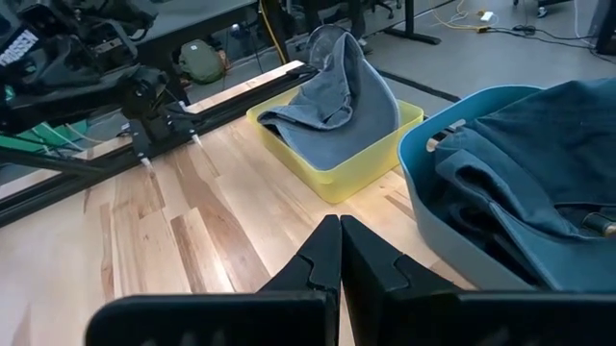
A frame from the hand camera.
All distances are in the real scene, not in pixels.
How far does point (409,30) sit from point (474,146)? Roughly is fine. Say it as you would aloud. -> Three hundred thirty-nine centimetres
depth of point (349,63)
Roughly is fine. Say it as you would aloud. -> Forty-seven centimetres
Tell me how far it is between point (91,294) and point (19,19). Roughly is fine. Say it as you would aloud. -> Thirty-six centimetres
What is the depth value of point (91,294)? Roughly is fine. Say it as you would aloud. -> Forty centimetres
